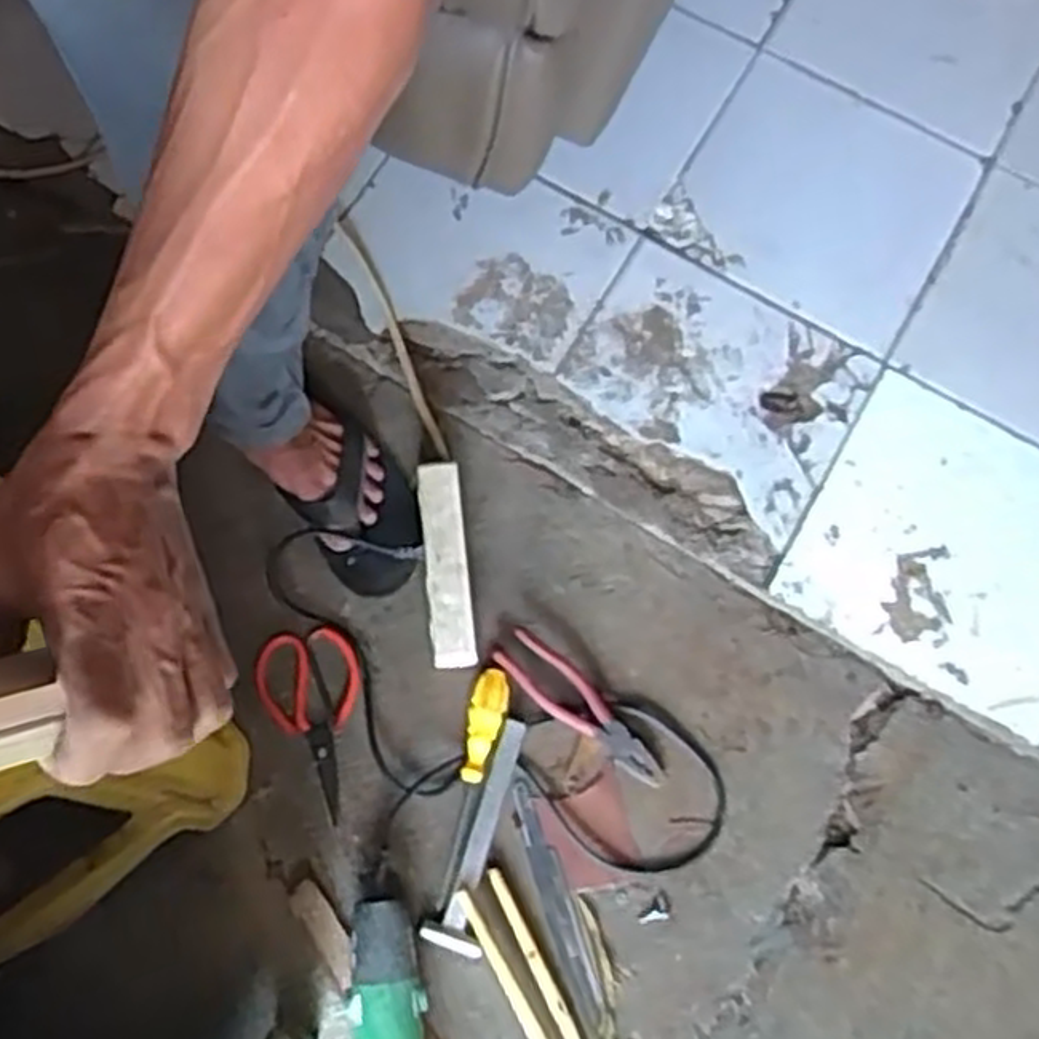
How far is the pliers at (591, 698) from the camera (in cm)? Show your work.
Opposite edges: (511, 633), (661, 783)
True span across the view: about 20.9 cm
Span in the image = sqrt((661 - 511)^2 + (783 - 633)^2) = 212 px
Focal length: about 1080 px
Distance from the camera = focal length * true span / span in the image = 1080 * 20.9 / 212 = 106.5 cm
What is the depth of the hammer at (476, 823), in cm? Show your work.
Opposite edges: (506, 720), (452, 951)
True span across the view: about 22.5 cm
Span in the image = sqrt((506 - 452)^2 + (951 - 720)^2) = 237 px
Distance from the camera = focal length * true span / span in the image = 1080 * 22.5 / 237 = 102.5 cm
